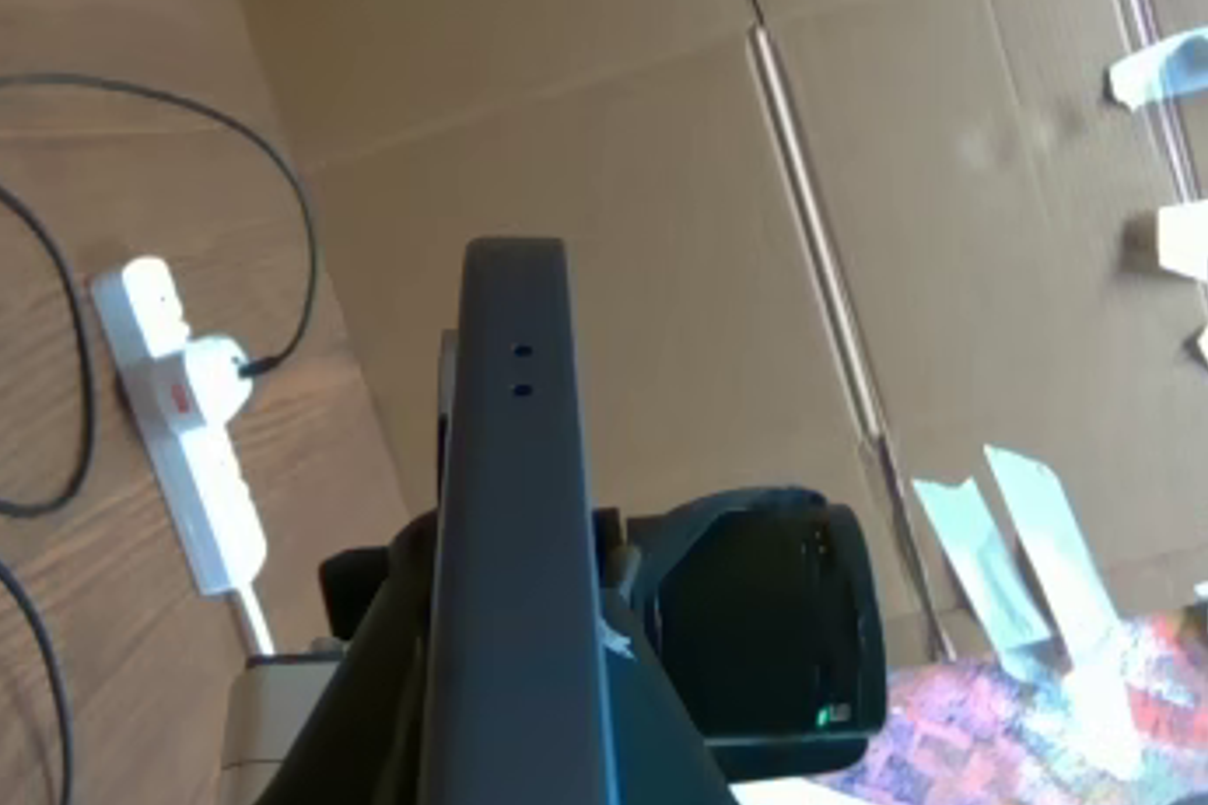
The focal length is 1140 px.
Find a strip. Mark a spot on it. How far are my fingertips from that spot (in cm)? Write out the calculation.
Where the fingertips would meet: at (513, 636), depth ≈ 9.5 cm
Strip: at (999, 600), depth ≈ 102.2 cm
Ahead = object depth − fingertip depth = 102.2 − 9.5 = 92.7 cm
Right of the fingertips ≈ 42.9 cm
Down from the fingertips ≈ 29.7 cm
Total distance = √(ahead² + right² + down²) = √(92.7² + 42.9² + 29.7²) = 106.4 cm
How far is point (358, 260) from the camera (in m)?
1.072
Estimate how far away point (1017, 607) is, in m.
1.021
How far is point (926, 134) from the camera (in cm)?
97.9
